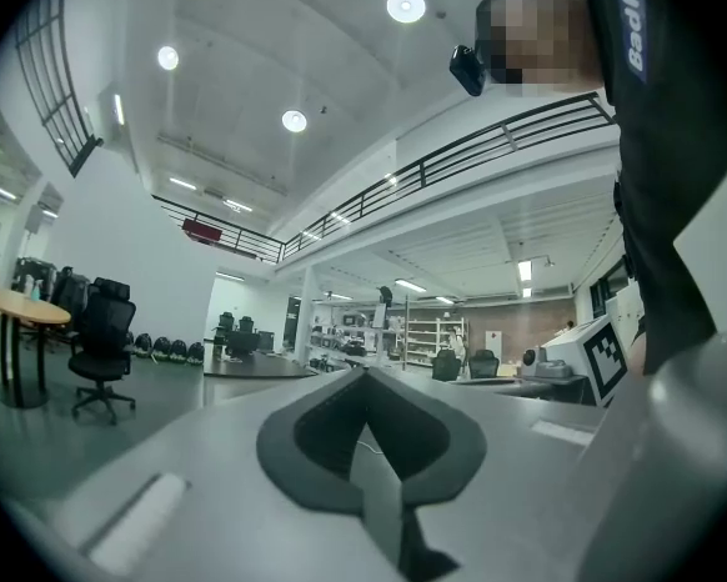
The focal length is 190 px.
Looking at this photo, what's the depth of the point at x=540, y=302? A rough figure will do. Close to 401 centimeters.
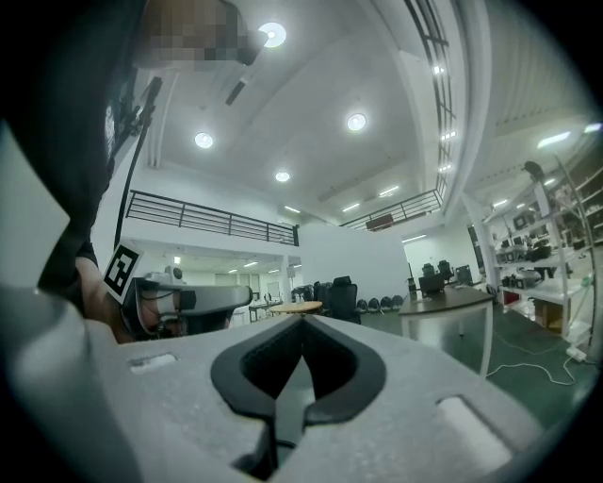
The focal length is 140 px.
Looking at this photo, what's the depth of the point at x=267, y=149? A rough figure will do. Close to 385 centimeters.
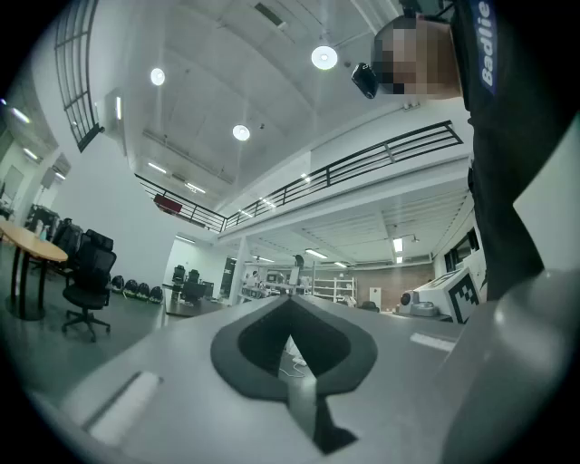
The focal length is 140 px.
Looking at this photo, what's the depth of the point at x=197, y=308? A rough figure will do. Close to 115 centimeters.
